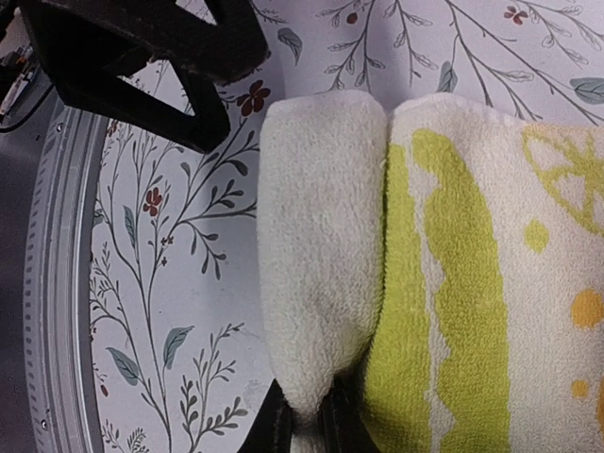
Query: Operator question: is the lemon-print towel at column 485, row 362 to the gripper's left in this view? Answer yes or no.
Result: no
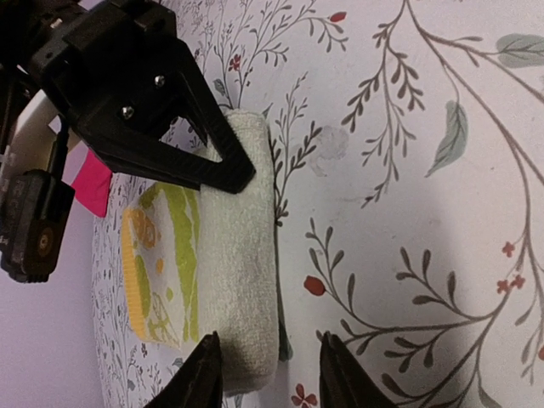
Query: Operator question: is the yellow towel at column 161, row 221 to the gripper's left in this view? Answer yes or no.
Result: yes
